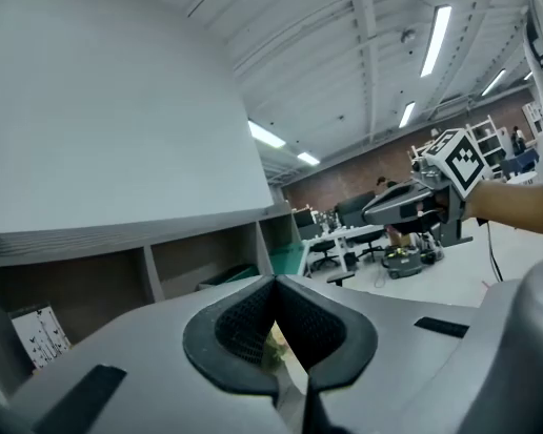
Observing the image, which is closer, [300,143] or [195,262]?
[195,262]

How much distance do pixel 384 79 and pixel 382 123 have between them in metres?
2.034

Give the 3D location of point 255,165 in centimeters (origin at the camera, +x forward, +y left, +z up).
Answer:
(83.3, 8.9, 28.2)

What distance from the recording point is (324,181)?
5.333 meters

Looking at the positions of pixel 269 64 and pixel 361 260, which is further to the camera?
pixel 361 260

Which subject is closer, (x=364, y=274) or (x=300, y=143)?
(x=364, y=274)

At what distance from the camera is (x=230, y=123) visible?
29.21 inches

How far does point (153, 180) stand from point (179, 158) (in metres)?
0.128

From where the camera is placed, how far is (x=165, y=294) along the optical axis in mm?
338

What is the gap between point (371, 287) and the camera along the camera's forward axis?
1.965 metres

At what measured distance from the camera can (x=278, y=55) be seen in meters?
1.187

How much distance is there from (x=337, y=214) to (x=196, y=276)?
279.6 centimetres

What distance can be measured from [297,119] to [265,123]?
24.37 inches

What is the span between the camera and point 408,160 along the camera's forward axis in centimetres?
407.2

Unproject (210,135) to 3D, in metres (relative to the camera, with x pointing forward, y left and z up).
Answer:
(0.603, 0.263, 0.352)

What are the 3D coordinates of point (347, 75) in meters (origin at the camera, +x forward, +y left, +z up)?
(1.693, -1.169, 2.092)

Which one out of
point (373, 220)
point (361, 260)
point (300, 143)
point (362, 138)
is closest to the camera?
point (373, 220)

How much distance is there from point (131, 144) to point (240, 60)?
66.72 inches

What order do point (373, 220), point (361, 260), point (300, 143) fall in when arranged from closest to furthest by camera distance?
point (373, 220)
point (361, 260)
point (300, 143)

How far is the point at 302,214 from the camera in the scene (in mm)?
2914

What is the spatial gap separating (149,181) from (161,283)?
0.898ft

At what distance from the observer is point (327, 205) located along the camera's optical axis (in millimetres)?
5433

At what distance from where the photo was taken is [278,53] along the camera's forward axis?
1.175 metres
